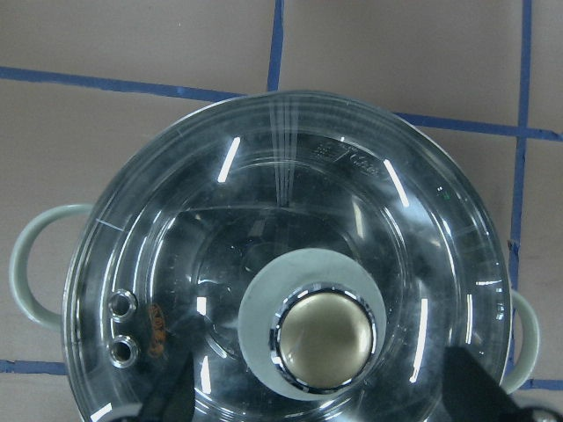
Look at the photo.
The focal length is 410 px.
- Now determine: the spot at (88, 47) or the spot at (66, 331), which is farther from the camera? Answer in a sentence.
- That's the spot at (88, 47).
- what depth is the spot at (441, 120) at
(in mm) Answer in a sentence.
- It's roughly 374mm from the lens.
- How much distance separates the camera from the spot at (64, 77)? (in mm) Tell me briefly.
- About 337mm from the camera.
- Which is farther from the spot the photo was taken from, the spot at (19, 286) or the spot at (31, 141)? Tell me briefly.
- Probably the spot at (31, 141).
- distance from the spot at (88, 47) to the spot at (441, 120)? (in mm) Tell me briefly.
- Best guess: 315mm.
